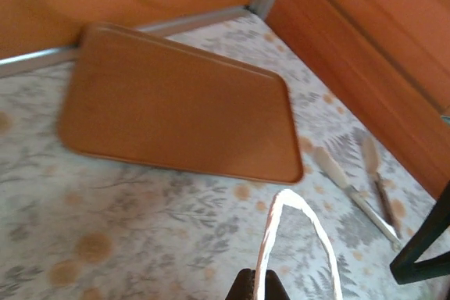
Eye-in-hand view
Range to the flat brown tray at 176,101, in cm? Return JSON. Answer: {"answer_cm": 50.4}
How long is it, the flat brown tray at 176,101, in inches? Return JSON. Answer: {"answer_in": 15.2}
